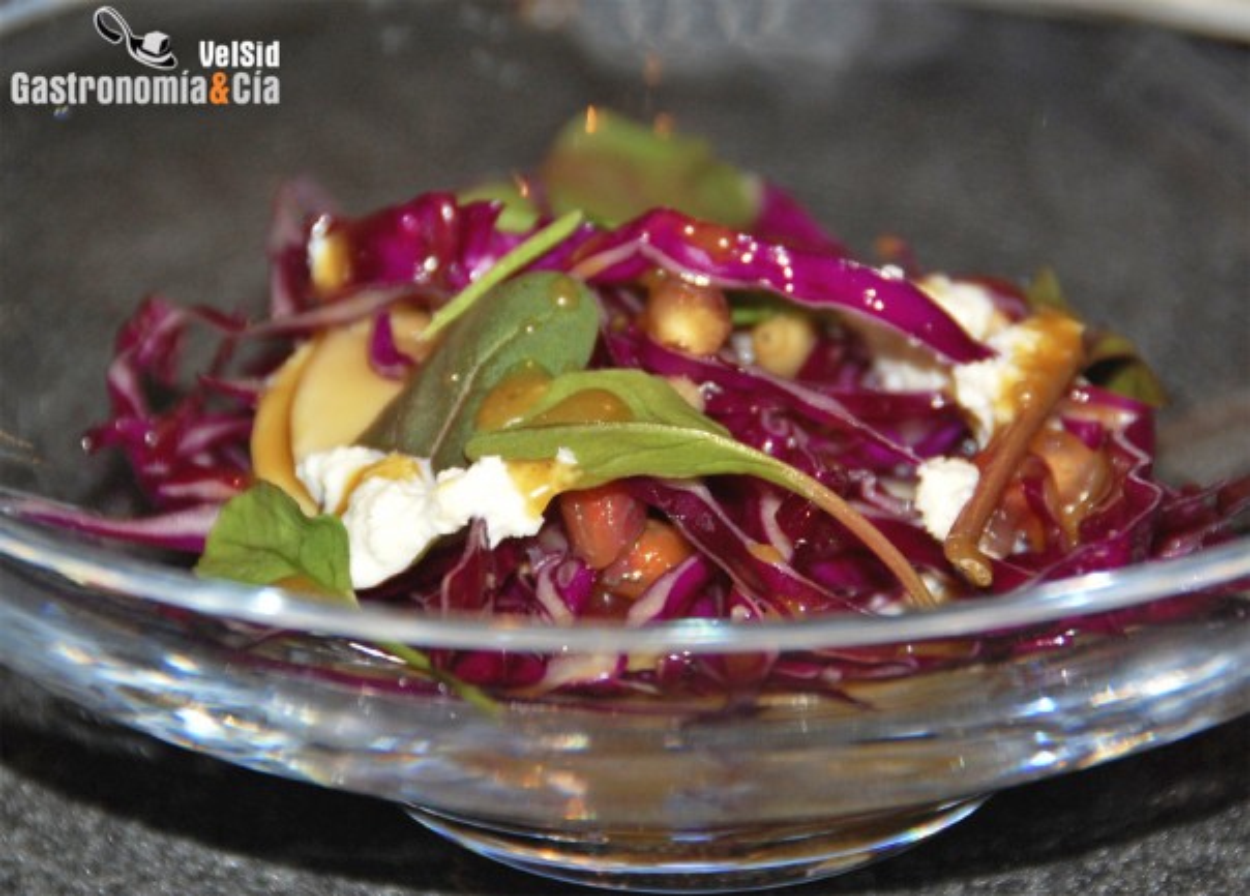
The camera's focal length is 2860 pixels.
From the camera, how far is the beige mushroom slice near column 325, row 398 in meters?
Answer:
around 0.429 m
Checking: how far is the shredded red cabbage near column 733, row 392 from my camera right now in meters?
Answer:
around 0.422 m
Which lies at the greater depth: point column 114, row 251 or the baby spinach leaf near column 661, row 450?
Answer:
point column 114, row 251
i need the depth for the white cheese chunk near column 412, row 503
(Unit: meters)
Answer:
around 0.384 m
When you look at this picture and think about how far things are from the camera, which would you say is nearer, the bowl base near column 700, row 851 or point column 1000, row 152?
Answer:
the bowl base near column 700, row 851
